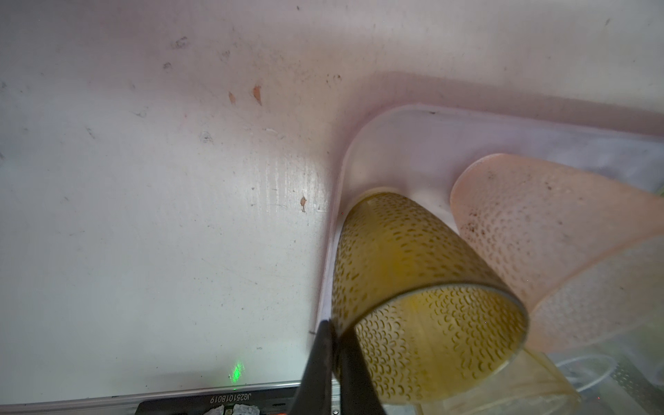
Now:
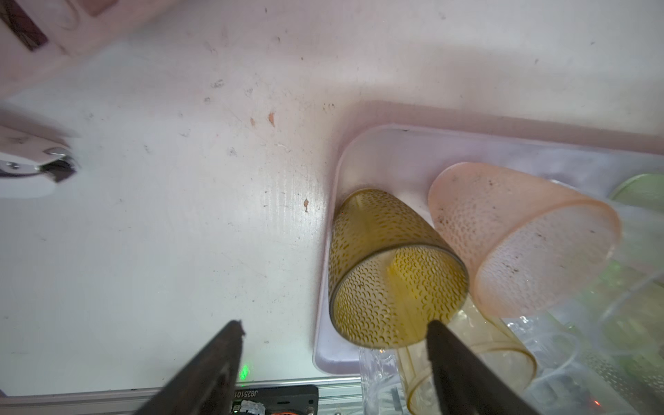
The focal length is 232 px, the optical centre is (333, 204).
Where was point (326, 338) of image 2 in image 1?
hidden
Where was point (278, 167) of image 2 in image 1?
[268, 158]
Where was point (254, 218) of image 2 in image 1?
[239, 220]
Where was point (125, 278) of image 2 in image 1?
[86, 288]
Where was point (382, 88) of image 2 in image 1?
[405, 54]
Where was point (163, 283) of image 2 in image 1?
[135, 292]
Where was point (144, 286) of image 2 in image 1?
[111, 295]
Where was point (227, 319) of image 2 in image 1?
[213, 327]
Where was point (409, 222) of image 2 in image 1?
[445, 242]
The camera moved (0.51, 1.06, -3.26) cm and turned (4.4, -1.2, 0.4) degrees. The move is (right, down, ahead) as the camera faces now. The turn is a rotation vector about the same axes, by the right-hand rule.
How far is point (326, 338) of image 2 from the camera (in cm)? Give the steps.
Match in image 1: hidden, so can't triangulate
Estimated depth ≈ 25.5 cm
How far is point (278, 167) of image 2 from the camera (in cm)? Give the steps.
Match in image 1: (268, 158)
Lens distortion: small
With the camera's turn undone = (268, 158) rotated by (-4.4, 1.2, -0.4) degrees = (274, 177)
Shift in y = 177 - 167 = 10 px
Pixels from centre = 177 - 204 = -27 px
Depth = (focal length · move down - pixels from centre · move ahead) / shift = (232 · 1.06 - (-27) · (-3.26)) / 10 = (245.92 - 88.02) / 10 = 157.9 / 10 = 15.8 cm
